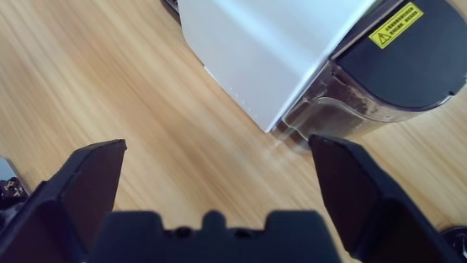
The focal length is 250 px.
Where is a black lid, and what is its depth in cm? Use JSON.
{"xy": [418, 67], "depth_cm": 16.1}
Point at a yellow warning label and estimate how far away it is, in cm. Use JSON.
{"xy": [405, 18], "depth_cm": 16.9}
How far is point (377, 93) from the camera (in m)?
0.157
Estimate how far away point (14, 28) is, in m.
0.358
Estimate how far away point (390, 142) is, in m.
0.327
